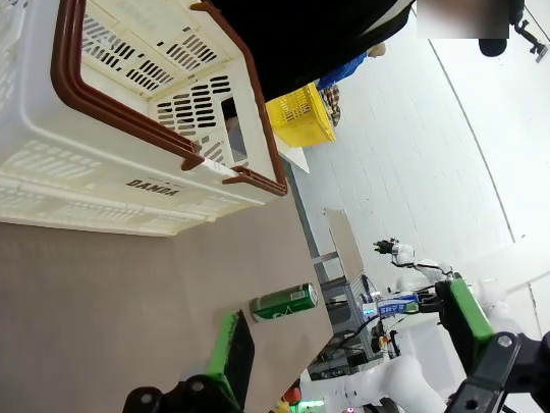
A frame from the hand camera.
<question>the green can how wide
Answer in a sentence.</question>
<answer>The green can is roughly 0.053 m across.</answer>
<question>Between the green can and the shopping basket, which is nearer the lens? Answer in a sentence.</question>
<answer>Depth-wise, of the shopping basket and the green can, the nearer is the shopping basket.</answer>
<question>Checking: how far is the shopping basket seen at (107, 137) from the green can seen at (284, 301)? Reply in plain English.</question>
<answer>Straight-line distance, the shopping basket to the green can: 0.551 m.</answer>
